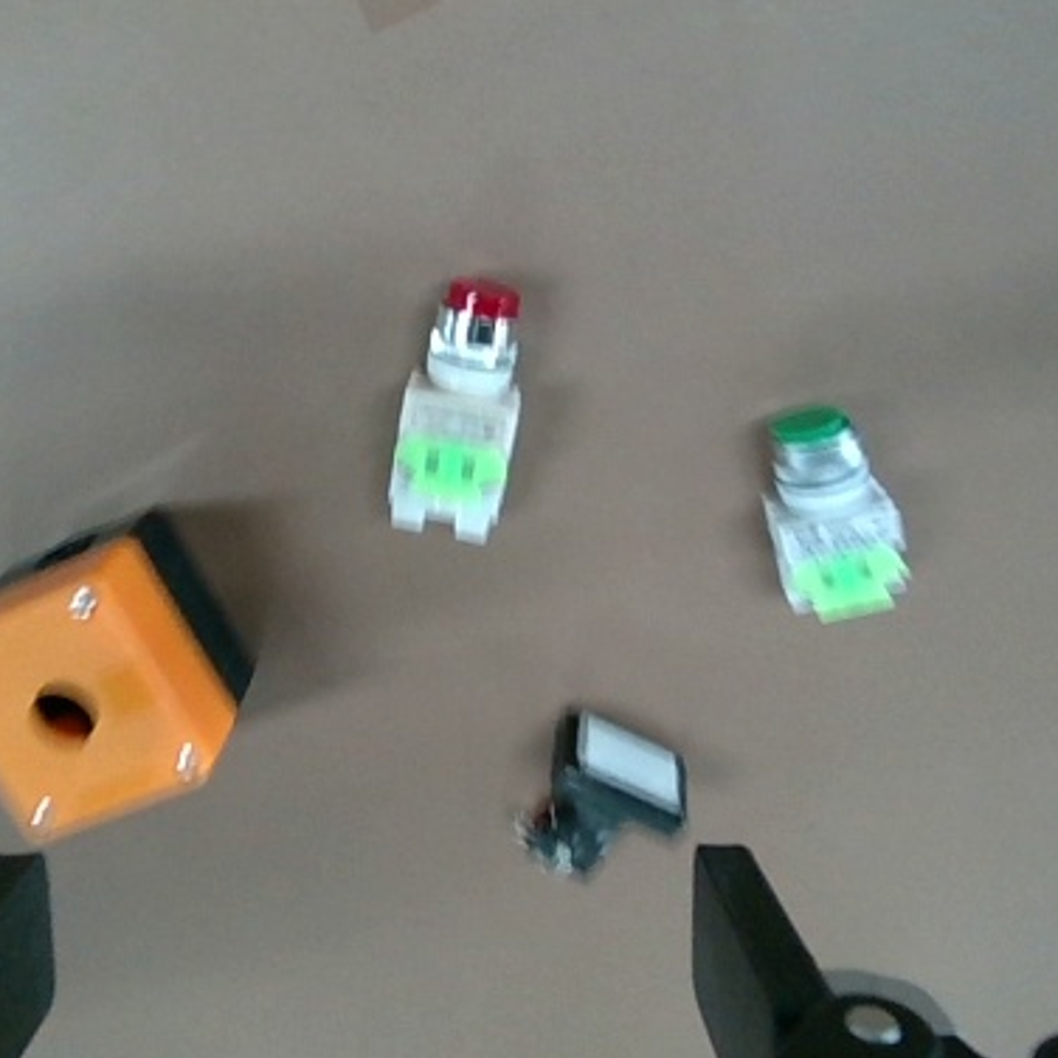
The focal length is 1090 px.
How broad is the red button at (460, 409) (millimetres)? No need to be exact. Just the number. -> 37
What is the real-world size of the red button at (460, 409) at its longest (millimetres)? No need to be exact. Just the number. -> 82
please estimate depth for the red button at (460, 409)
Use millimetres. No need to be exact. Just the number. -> 346
